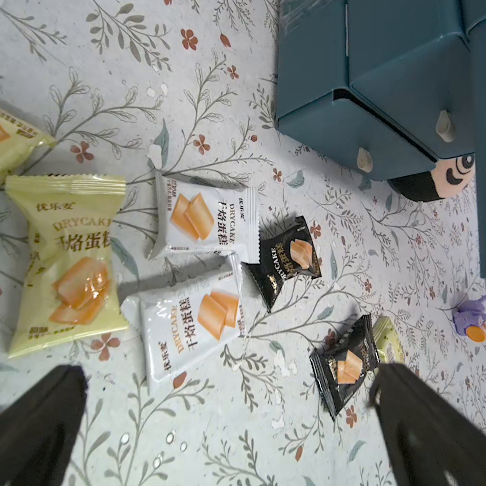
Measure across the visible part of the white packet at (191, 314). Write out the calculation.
Physical span ≈ 4.6 cm
Edge pixels: (179, 283), (207, 355)
Span in pixels = √((207 − 179)² + (355 − 283)²) = 77 px
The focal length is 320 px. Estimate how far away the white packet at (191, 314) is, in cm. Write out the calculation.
Depth = focal length × physical span ÷ span in pixels = 320 × 4.6 ÷ 77 = 19.1 cm
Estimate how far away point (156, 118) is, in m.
0.222
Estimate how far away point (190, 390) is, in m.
0.206
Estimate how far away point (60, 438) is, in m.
0.085
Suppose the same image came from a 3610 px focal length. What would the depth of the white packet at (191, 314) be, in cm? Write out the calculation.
Depth = focal length × physical span ÷ span in pixels = 3610 × 4.6 ÷ 77 = 215.7 cm
